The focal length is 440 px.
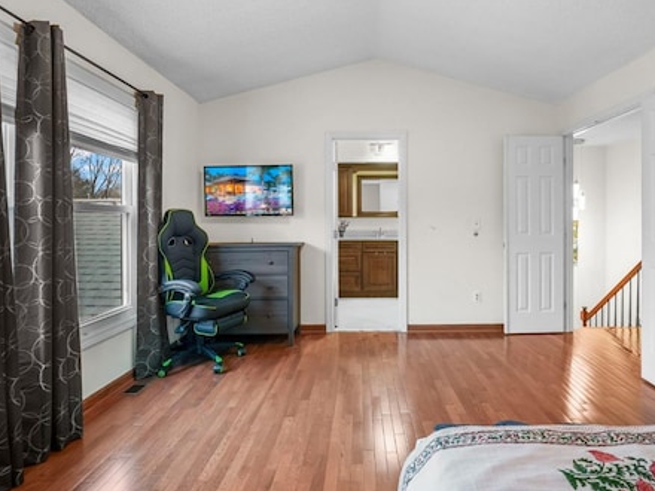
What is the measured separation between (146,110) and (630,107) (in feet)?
11.8

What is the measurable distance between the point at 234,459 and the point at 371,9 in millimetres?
3161

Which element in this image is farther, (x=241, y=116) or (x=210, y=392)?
(x=241, y=116)

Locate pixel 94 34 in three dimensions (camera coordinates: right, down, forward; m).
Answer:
(-1.44, -1.32, 2.84)

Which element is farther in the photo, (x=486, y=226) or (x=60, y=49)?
(x=486, y=226)

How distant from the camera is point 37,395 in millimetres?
2215

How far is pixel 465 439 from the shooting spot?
1.02m

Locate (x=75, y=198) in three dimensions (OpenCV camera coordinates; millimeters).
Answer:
(-1560, -296, 2876)

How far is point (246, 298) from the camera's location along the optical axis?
12.3 ft

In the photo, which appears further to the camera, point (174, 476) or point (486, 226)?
point (486, 226)

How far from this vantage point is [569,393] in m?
2.86

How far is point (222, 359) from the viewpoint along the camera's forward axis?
3.75 metres

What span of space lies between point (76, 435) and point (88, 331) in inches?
25.3

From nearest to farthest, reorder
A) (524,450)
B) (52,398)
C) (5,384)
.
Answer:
(524,450) < (5,384) < (52,398)

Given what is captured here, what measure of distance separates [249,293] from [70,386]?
1.88m

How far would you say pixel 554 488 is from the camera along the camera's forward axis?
797 millimetres

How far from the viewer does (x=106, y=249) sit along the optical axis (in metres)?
3.30

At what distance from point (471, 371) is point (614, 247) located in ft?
13.8

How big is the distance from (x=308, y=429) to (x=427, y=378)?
111 cm

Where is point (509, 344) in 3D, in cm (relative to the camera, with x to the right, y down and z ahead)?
(169, 91, 402)

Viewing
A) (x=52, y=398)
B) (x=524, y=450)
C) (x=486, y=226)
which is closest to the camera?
(x=524, y=450)

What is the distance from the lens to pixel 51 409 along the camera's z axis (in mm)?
2298

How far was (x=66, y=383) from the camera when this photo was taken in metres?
2.36
